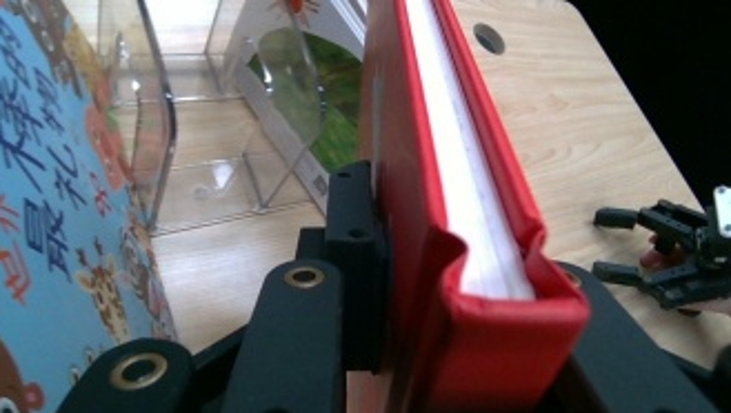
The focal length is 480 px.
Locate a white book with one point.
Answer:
[312, 52]

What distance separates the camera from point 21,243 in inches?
5.11

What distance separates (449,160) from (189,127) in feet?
1.060

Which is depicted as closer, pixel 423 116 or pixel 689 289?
pixel 423 116

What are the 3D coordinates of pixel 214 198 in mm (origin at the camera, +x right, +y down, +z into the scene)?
(-99, -5, 314)

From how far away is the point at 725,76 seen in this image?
46.47 inches

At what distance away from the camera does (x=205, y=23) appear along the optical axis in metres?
0.393

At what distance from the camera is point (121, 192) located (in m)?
0.263

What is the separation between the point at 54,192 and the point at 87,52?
170mm

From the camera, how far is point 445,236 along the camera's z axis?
0.188 ft

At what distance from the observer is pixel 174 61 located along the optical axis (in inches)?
14.51

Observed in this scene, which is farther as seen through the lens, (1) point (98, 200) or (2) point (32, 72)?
(1) point (98, 200)

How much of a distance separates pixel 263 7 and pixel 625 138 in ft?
1.769

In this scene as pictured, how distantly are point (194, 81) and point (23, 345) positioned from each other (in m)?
0.294

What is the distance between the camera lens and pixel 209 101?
37.0 cm

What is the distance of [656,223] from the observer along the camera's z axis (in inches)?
19.50

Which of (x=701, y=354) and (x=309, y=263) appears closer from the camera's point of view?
(x=309, y=263)

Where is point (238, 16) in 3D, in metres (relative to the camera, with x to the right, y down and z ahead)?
(-0.089, -0.133, 0.332)
